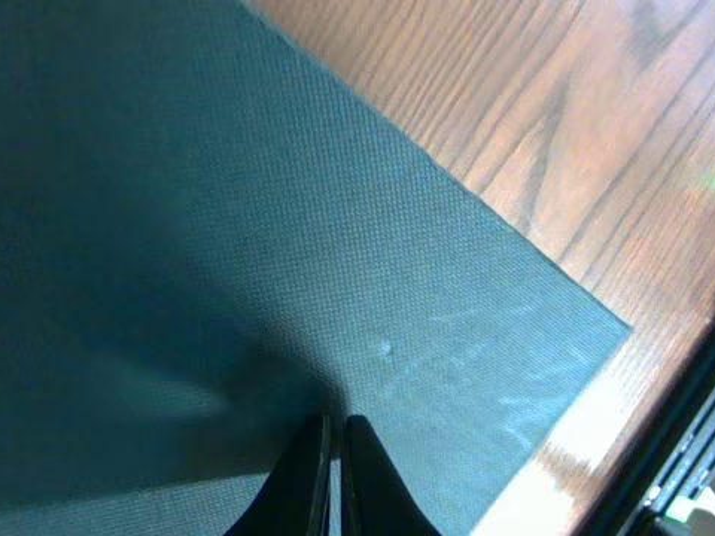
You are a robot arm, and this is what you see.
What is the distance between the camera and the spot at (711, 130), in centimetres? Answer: It's roughly 27.4 cm from the lens.
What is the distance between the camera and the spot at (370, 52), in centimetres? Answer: It's roughly 18.9 cm from the lens.
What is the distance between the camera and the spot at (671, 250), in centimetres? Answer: It's roughly 28.9 cm from the lens.
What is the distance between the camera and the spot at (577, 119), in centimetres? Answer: It's roughly 23.6 cm from the lens.
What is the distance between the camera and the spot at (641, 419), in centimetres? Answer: It's roughly 32.5 cm from the lens.
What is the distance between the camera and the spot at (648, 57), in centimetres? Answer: It's roughly 24.2 cm from the lens.
